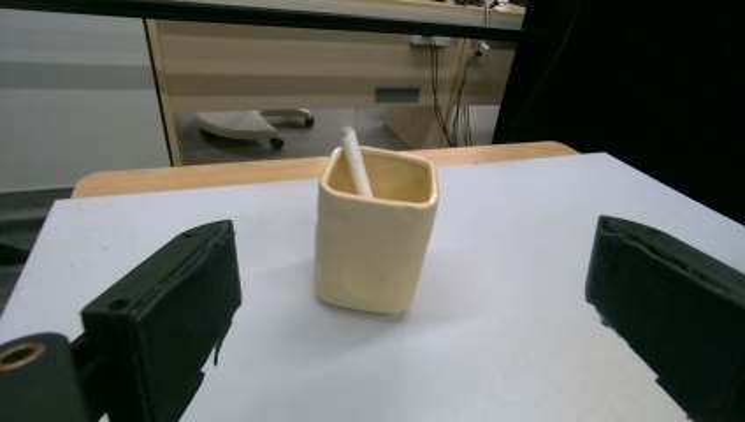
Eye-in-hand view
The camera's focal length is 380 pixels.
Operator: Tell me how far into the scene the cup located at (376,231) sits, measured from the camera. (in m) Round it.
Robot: It's about 0.26 m away.
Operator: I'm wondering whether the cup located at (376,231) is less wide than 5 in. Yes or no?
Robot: yes
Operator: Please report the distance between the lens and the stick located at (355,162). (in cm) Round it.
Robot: Estimated at 29 cm.
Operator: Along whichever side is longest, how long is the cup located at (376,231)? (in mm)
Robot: That's around 129 mm.
